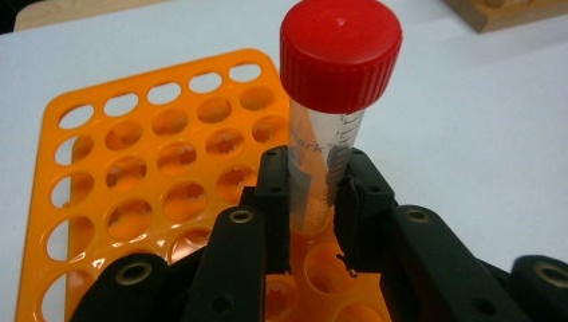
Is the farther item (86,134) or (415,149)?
(415,149)

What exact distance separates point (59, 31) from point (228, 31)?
0.159 m

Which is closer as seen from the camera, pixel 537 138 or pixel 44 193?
pixel 44 193

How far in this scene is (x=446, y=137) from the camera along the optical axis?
19.4cm

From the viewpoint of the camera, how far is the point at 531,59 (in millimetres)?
235

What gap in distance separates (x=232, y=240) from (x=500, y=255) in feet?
0.515

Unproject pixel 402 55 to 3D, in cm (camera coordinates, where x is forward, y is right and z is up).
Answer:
(24.1, 9.9, 8.8)

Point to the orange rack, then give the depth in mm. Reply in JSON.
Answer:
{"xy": [161, 167], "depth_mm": 132}

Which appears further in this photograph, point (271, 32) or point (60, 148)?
point (271, 32)

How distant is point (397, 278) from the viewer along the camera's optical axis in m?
0.070

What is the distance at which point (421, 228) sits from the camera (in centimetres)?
6.7

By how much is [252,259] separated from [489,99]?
0.756 ft

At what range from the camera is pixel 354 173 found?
8.2cm

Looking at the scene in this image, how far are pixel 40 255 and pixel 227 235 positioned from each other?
9.2cm

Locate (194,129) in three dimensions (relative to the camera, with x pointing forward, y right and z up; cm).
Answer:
(14.1, -4.3, 1.6)

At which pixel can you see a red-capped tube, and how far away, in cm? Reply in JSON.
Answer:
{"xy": [331, 113], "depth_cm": 4.7}

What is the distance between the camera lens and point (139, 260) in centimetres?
6.1

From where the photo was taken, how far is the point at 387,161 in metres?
0.185

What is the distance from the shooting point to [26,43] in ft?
0.854
